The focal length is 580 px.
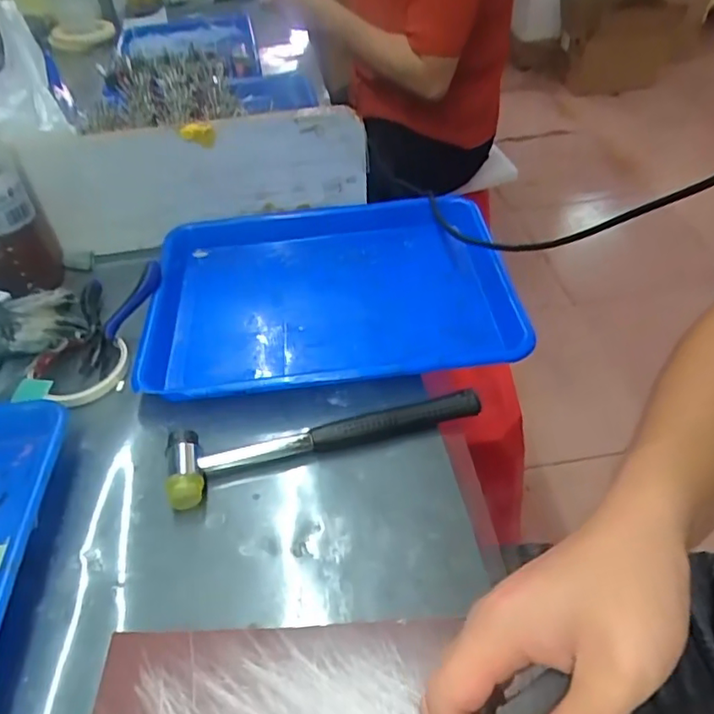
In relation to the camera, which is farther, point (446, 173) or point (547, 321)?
point (547, 321)

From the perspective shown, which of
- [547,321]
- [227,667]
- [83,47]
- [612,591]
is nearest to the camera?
[612,591]

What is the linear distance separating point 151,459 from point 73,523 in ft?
0.232

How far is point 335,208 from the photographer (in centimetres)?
62.3

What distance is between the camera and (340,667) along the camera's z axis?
339 mm

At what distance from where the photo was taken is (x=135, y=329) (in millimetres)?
563

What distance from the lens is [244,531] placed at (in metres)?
0.406

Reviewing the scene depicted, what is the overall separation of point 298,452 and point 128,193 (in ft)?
1.110

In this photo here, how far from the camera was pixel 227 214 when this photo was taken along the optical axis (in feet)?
2.095

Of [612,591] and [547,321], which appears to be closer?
[612,591]

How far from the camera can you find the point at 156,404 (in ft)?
1.623

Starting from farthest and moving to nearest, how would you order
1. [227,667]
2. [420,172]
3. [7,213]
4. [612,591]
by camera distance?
[420,172] → [7,213] → [227,667] → [612,591]

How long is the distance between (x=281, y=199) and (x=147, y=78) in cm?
37.4

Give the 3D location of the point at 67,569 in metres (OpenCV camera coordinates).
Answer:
(-0.191, 0.141, 0.382)

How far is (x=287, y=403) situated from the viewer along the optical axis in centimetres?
48.4

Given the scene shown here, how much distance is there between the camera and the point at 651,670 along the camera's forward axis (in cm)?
22.4

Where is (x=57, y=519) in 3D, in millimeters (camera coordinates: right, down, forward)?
(-211, 114, 408)

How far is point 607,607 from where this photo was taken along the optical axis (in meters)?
0.233

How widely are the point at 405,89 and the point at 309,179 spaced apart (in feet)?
1.400

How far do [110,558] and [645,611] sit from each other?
0.325 metres

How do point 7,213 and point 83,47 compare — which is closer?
point 7,213

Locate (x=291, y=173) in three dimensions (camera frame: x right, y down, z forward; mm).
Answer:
(-69, -194, 616)

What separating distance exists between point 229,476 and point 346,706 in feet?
0.594
